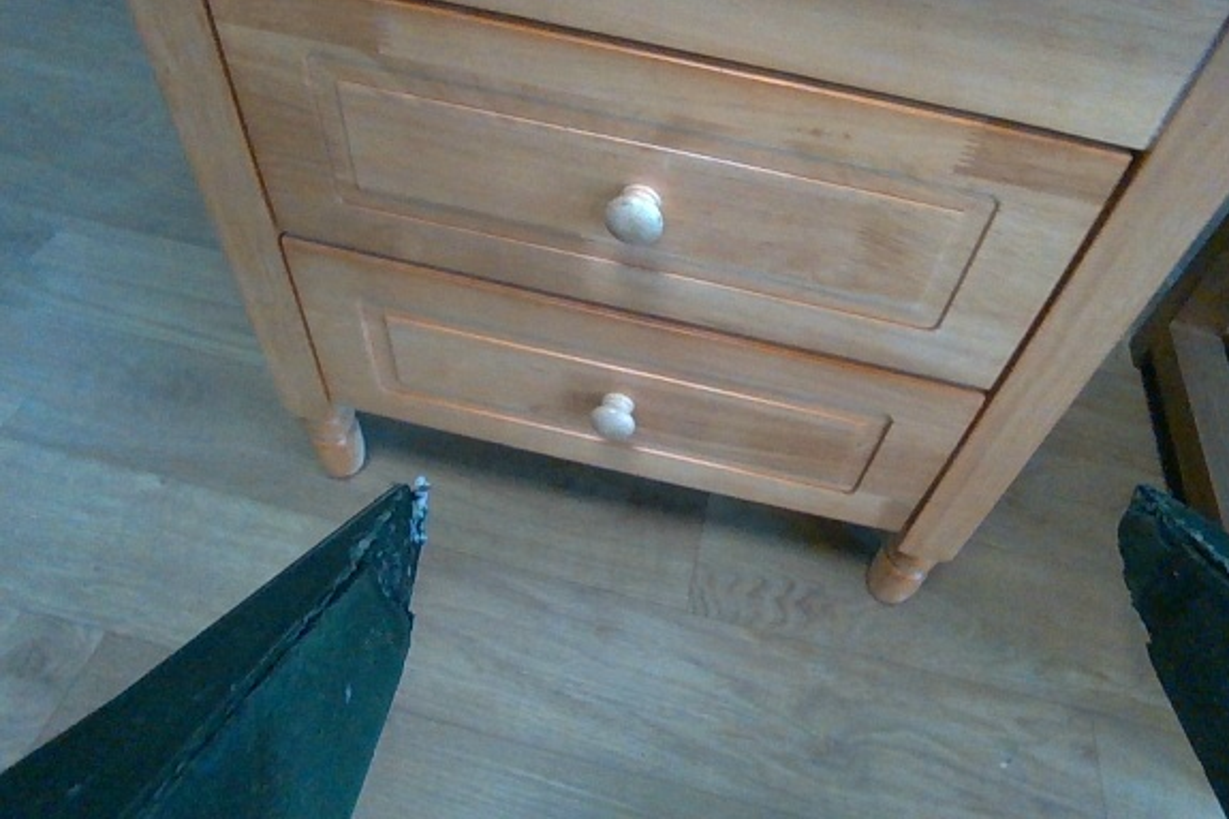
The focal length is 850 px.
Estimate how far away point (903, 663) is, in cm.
58.8
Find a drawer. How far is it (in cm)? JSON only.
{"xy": [424, 347], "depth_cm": 48.6}
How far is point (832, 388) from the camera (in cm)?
44.2
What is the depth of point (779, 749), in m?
0.543
